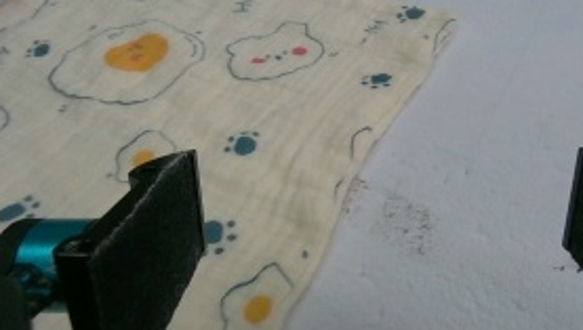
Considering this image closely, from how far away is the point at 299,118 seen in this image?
0.714 feet

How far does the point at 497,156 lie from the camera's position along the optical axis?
189 millimetres

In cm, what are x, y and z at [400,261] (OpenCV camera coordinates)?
(3.9, 3.5, 16.1)

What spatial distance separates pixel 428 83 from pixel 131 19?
0.191 metres

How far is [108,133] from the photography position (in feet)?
0.740

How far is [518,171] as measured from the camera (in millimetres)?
182

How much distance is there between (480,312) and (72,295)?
0.410 ft

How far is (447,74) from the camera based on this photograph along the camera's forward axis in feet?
0.749

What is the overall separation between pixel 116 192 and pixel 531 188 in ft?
0.560

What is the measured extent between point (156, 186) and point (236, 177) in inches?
4.36

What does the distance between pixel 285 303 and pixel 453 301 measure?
2.23 inches

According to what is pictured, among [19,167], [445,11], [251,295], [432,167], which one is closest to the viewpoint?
[251,295]

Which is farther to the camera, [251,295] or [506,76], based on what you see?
[506,76]

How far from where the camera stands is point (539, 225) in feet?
0.537

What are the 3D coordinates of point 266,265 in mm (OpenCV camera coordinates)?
(-9, 36, 167)

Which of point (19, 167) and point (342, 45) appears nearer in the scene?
point (19, 167)

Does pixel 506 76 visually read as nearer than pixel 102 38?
Yes

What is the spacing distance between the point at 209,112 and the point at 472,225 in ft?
0.436

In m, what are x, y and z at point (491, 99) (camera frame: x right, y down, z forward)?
(0.097, -0.032, 0.212)

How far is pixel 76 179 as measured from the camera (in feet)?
0.680

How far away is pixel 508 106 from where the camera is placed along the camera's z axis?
8.19 inches

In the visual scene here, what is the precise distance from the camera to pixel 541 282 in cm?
14.9

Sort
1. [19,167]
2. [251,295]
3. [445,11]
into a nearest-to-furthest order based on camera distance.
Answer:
1. [251,295]
2. [19,167]
3. [445,11]
